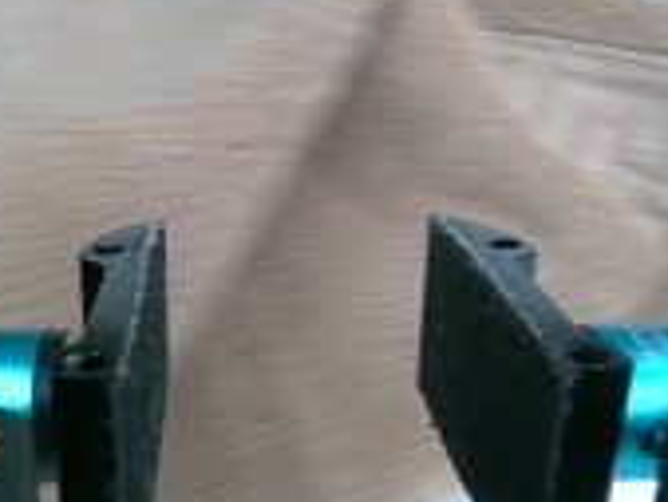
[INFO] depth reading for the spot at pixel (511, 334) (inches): 3.5
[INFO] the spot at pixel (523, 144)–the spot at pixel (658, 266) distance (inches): 1.8
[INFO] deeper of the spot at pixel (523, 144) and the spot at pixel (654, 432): spot at pixel (523, 144)
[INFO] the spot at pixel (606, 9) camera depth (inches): 9.9
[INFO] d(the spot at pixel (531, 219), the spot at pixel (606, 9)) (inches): 2.7
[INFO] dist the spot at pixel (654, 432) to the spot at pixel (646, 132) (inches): 7.0
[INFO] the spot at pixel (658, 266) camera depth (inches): 9.0
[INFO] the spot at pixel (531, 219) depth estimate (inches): 9.0
